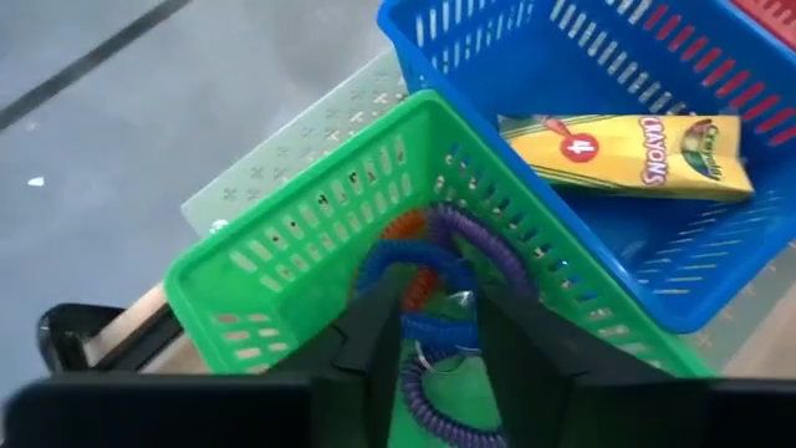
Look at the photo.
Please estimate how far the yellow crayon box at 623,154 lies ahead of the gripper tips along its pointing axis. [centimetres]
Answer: 6.9cm
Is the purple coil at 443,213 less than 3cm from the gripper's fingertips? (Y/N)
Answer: N
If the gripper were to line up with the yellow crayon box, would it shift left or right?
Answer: right
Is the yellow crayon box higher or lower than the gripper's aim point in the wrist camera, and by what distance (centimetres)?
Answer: 2.7cm up
